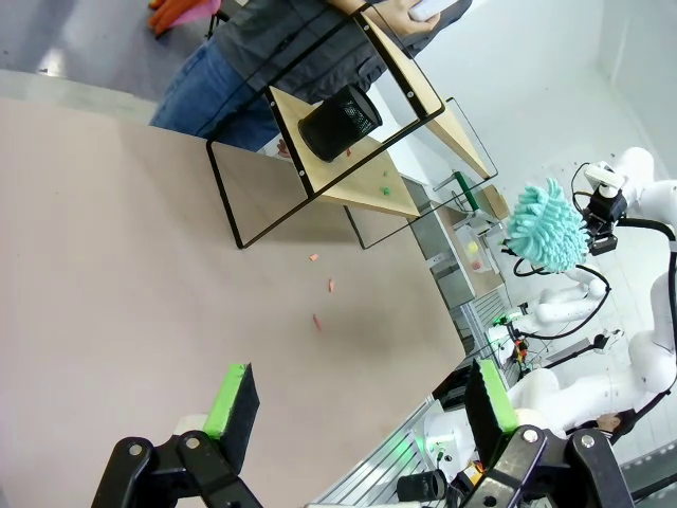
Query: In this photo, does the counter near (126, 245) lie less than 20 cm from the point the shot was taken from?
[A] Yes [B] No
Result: B
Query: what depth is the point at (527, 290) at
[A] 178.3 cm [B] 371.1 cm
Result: B
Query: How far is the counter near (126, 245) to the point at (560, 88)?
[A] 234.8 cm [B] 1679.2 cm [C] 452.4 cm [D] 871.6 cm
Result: C
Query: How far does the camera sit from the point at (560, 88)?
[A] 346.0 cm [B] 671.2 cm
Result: A
